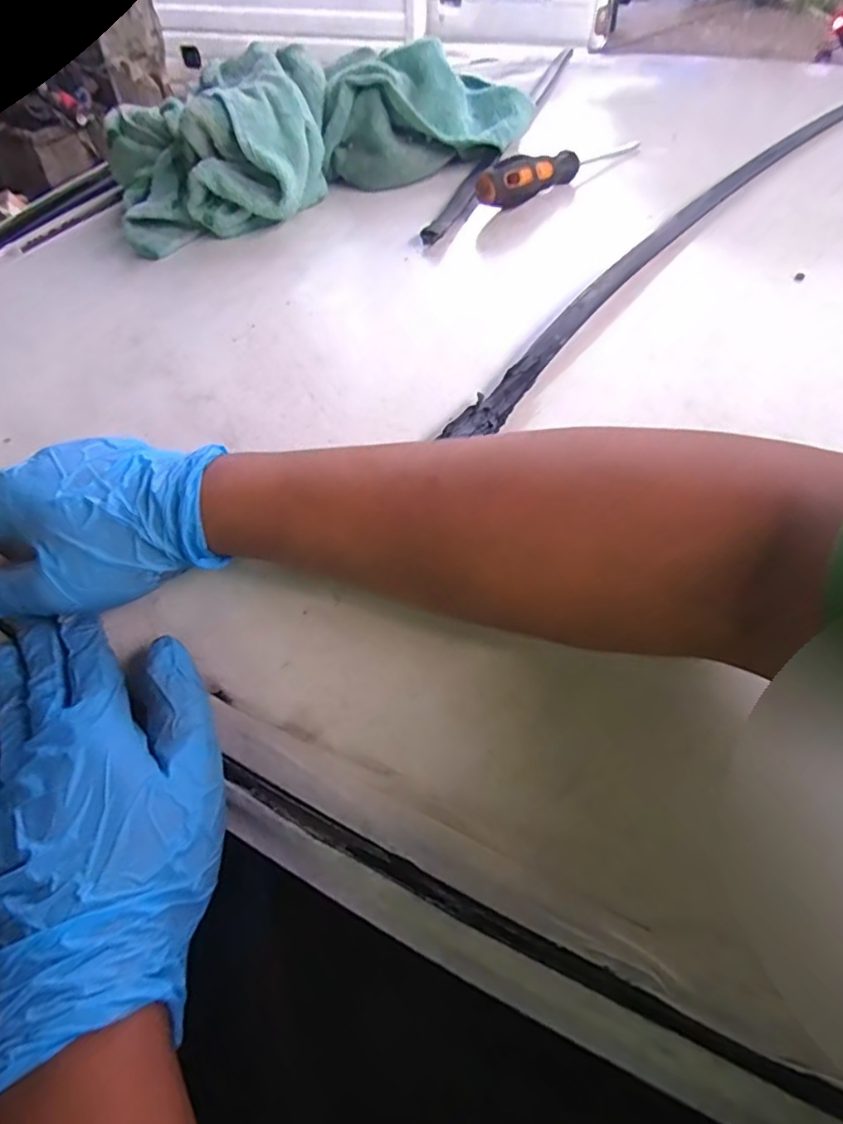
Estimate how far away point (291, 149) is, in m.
0.495
